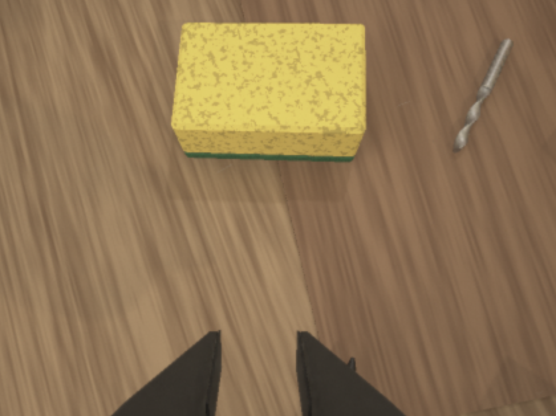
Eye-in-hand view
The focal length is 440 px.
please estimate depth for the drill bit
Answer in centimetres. Close to 22.2 cm.
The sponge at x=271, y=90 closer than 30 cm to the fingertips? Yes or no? Yes
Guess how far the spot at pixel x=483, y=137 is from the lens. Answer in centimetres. 22.2 cm from the camera.
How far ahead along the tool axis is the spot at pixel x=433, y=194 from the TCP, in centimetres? 8.7 cm from the fingertips.
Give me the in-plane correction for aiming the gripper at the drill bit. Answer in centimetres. 11.2 cm to the right and 8.0 cm up.
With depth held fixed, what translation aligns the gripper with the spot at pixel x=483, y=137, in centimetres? 11.2 cm to the right and 5.9 cm up in the gripper's own frame.
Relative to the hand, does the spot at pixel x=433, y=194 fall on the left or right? Right, I think.
